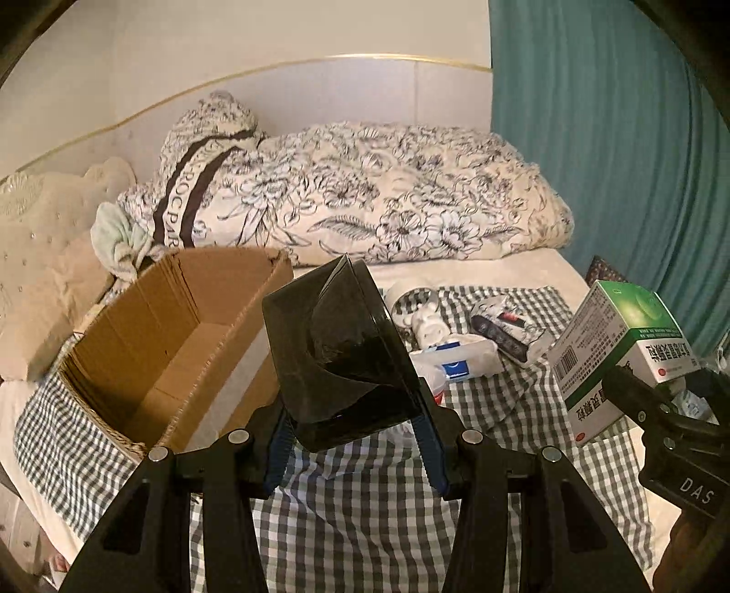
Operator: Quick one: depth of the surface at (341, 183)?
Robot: Around 21.3 inches.
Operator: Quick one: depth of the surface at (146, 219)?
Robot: Around 20.6 inches.
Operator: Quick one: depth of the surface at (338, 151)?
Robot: Around 24.2 inches.
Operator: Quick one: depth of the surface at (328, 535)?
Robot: Around 8.3 inches.
